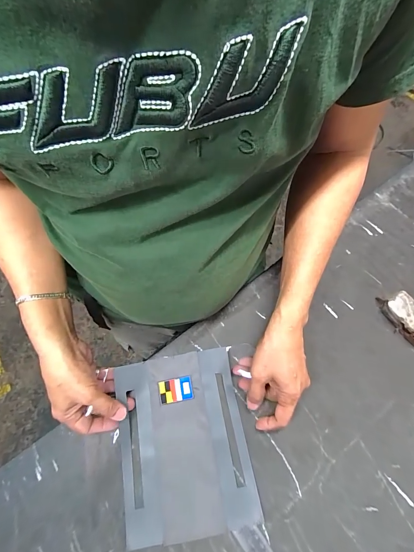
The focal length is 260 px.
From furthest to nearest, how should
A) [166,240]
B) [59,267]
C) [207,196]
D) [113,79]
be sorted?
[59,267] → [166,240] → [207,196] → [113,79]

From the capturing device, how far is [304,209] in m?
0.340

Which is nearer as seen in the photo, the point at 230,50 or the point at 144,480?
the point at 230,50

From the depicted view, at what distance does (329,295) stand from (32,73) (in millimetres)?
456

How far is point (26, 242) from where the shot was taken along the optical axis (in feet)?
1.059

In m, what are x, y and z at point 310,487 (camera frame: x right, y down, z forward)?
(0.138, 0.282, 0.358)

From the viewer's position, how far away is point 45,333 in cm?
32.2

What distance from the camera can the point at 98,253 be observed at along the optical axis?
10.05 inches

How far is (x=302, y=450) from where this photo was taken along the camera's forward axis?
0.373 metres

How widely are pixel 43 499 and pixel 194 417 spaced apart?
0.765 ft

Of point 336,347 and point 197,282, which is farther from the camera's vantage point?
point 336,347

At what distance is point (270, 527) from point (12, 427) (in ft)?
4.640

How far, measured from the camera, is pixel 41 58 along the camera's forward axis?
13.1 cm

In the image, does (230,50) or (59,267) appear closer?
(230,50)

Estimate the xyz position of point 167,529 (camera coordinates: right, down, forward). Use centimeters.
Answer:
(-5.1, 32.7, 34.4)

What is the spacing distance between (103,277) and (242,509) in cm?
34.5

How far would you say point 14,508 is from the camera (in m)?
0.362

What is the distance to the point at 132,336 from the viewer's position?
592mm

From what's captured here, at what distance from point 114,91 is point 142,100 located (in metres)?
0.016

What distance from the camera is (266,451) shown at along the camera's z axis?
375 mm

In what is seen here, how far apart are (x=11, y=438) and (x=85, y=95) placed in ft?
5.320

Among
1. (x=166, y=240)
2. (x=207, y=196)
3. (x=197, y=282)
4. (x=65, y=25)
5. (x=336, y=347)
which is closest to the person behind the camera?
(x=65, y=25)

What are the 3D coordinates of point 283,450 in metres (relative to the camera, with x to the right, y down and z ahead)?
(0.107, 0.243, 0.374)
